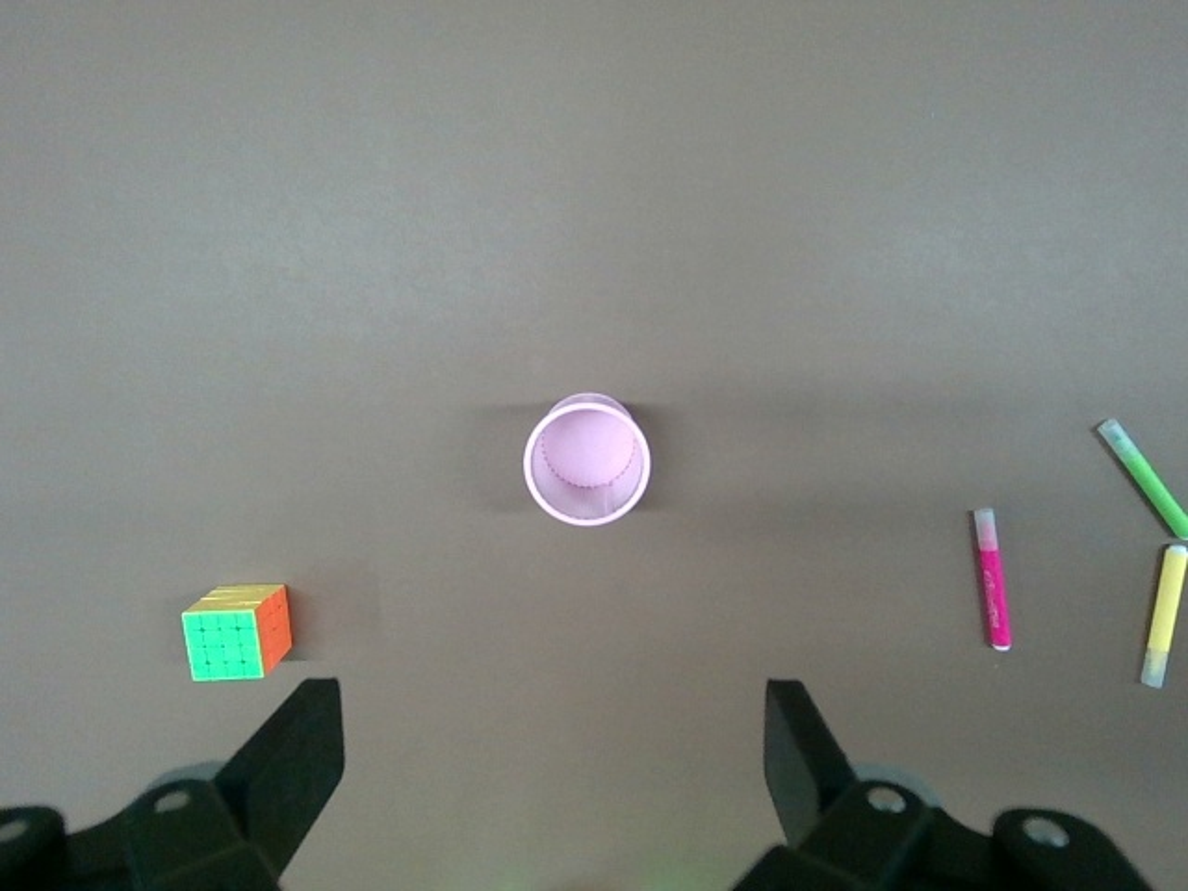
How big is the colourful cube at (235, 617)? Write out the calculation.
True size ≈ 7.8 cm
Edges: (234, 585), (239, 678)
Size in the image = √((239 - 234)² + (678 - 585)²) = 93 px
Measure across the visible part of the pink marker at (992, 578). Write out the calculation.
True size ≈ 13.1 cm
Edges: (984, 508), (1002, 650)
Size in the image = √((1002 - 984)² + (650 - 508)²) = 143 px
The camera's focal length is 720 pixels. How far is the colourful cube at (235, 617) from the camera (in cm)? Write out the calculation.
Distance from the camera = focal length · true size / size in the image = 720 · 7.8 / 93 = 60.4 cm
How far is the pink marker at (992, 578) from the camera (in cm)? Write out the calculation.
Distance from the camera = focal length · true size / size in the image = 720 · 13.1 / 143 = 66.0 cm
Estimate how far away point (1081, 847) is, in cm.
9.3
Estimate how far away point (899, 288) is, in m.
0.586
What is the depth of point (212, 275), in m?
0.581
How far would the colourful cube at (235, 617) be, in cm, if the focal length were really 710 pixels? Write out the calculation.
Distance from the camera = focal length · true size / size in the image = 710 · 7.8 / 93 = 59.5 cm
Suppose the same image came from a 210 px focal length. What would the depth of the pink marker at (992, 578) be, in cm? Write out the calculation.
Distance from the camera = focal length · true size / size in the image = 210 · 13.1 / 143 = 19.2 cm
